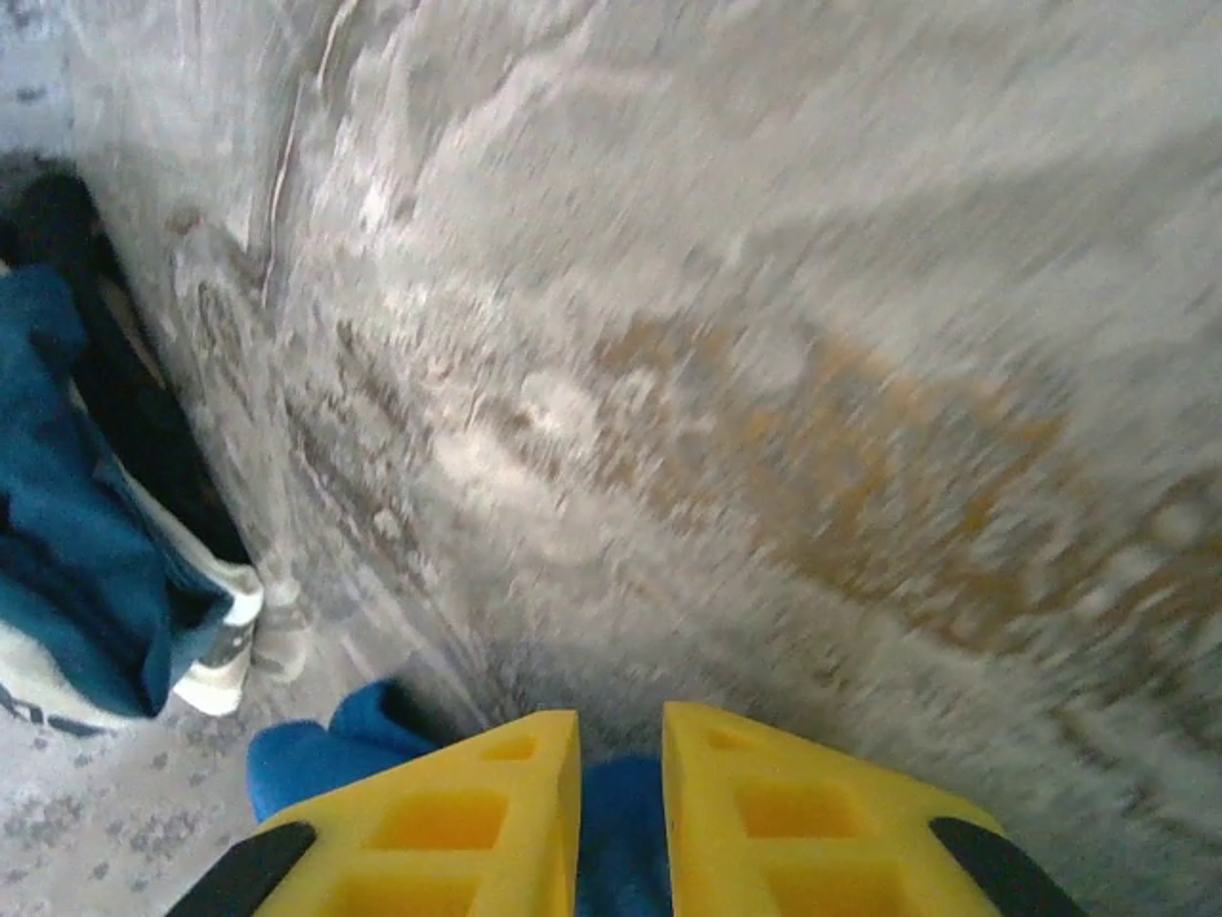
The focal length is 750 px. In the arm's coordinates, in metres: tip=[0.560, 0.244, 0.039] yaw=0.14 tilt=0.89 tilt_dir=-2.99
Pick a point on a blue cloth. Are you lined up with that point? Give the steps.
Blue cloth: pixel (298, 763)
Going straight down, the gripper lands at: (705, 688)
Gap right in the image ≈ -0.136 m
Gap up in the image ≈ -0.108 m
Image right, in the arm's axes = (cos(yaw), sin(yaw)) = (cos(0.14), sin(0.14)) = (0.990, 0.140)
Image up, in the arm's axes = (-sin(yaw), cos(yaw)) = (-0.140, 0.990)
Move = gap right × image right + gap up × image up = -0.136 × (0.990, 0.140) + (-0.108) × (-0.140, 0.990) = (-0.120, -0.126) m
New position = tip + move = (0.560, 0.244) + (-0.120, -0.126) = (0.440, 0.118) m
Distance to move = √((-0.120)² + (-0.126)²) = 0.174 m
Lined up (within 0.02 m)? 0.174 ≥ 0.02, so no
